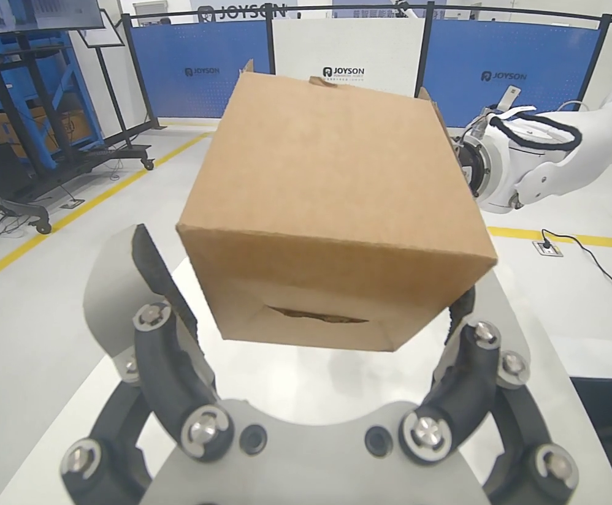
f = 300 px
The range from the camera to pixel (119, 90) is 2.9m.
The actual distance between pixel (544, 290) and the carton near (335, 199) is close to 1.6m.
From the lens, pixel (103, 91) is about 2.6m away.
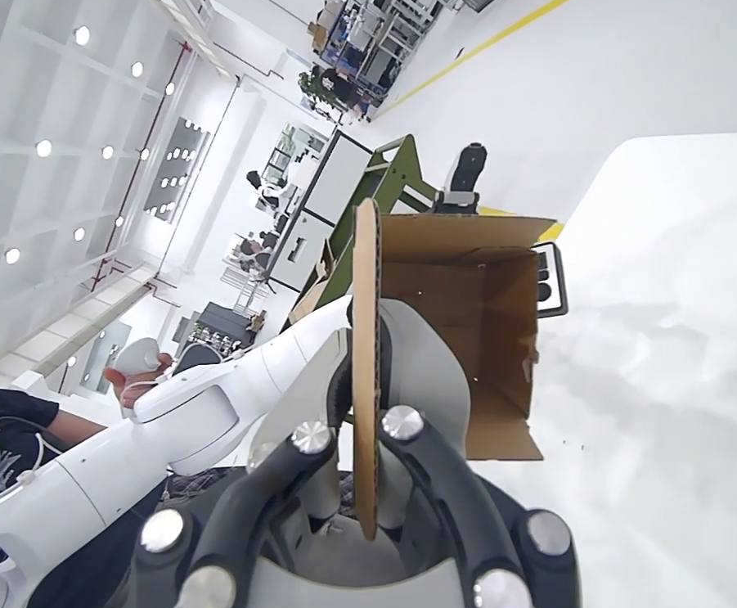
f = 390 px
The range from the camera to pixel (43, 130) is 4.3m.
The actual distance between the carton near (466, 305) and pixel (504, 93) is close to 3.0m.
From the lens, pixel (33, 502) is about 0.3m away.
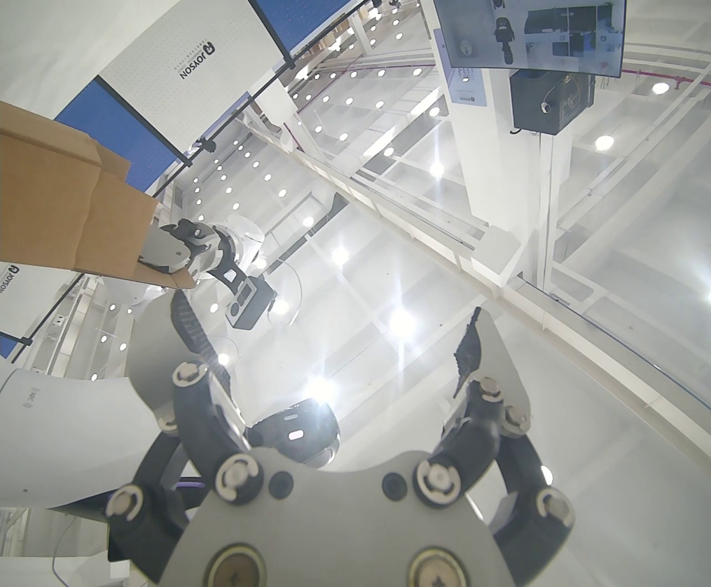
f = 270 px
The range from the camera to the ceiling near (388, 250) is 6.6m.
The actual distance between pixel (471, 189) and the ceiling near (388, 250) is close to 2.7m.
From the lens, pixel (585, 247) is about 4.7m away.
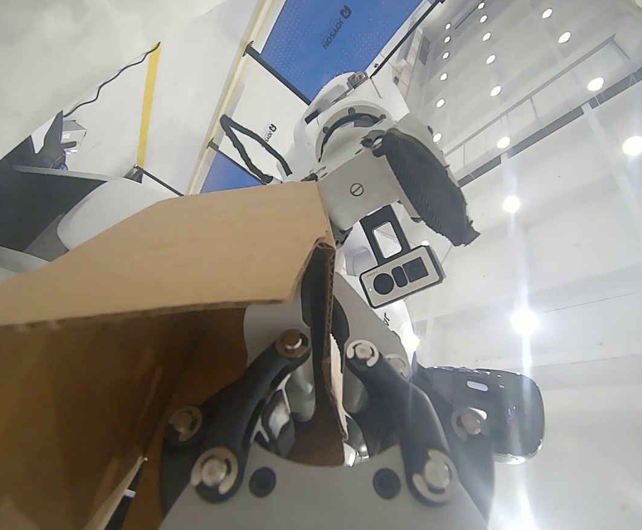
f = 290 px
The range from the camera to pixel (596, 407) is 3.0m.
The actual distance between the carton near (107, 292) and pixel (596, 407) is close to 4.6m.
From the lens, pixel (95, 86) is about 0.3m away.
